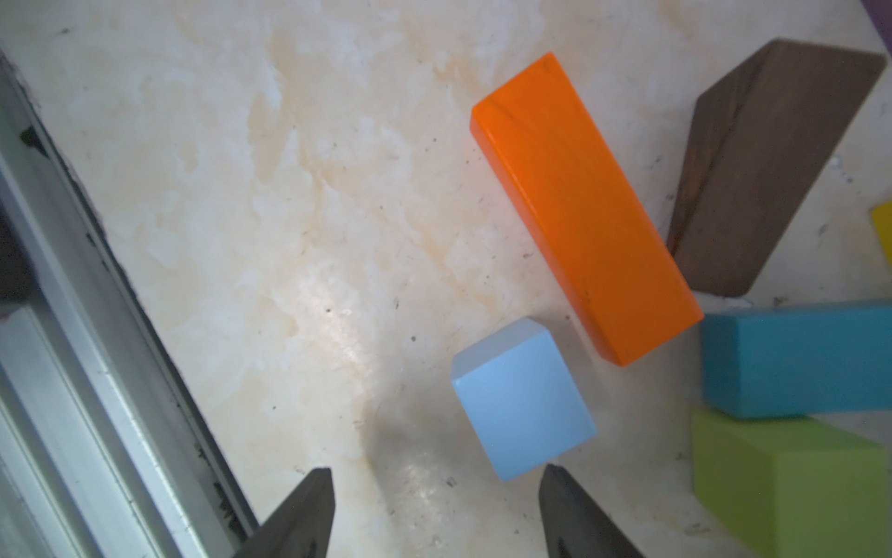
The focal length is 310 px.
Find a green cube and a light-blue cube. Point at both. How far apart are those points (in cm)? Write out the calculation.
Green cube: at (792, 487), depth: about 8.3 cm
Light-blue cube: at (524, 401), depth: about 8.7 cm
Offset in the image plane: about 7.3 cm
Depth offset = 8.7 - 8.3 = 0.4 cm
Total distance = sqrt(offset in the image plane^2 + depth offset^2) = sqrt(7.3^2 + 0.4^2) = 7.3 cm
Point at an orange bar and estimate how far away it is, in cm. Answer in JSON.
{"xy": [584, 207], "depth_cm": 9.2}
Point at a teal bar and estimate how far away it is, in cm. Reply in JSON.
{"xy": [797, 358], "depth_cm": 9.5}
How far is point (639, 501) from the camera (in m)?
0.111
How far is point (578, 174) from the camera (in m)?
0.091
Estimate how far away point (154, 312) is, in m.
0.117
